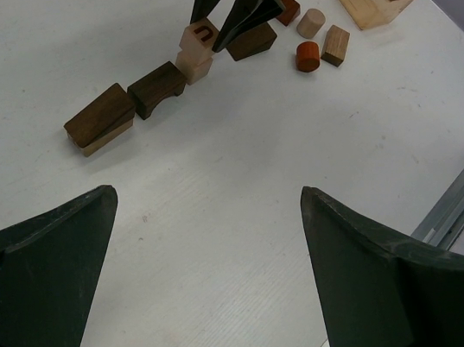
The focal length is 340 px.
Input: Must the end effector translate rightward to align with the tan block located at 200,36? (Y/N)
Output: N
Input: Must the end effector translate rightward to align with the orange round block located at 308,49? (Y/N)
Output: Y
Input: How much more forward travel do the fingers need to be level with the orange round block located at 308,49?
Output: 0.309 m
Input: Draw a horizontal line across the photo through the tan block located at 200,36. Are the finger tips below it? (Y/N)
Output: Y
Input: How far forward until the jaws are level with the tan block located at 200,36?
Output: 0.224 m
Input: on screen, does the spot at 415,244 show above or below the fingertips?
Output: below
